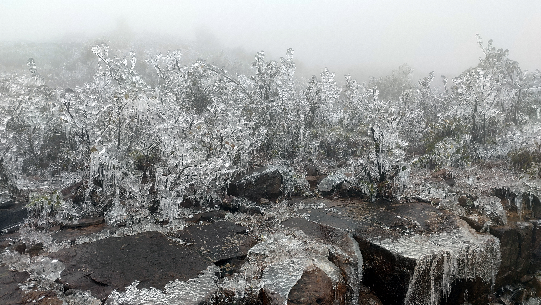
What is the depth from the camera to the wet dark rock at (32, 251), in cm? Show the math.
Edges: (29, 255), (42, 244)
Real size across the view ≈ 23.9 cm
Size in pixels = sqrt((42 - 29)^2 + (255 - 244)^2) = 17 px
Focal length ≈ 240 px
Depth = focal length * real size / size in pixels = 240 * 23.9 / 17 = 337.4 cm
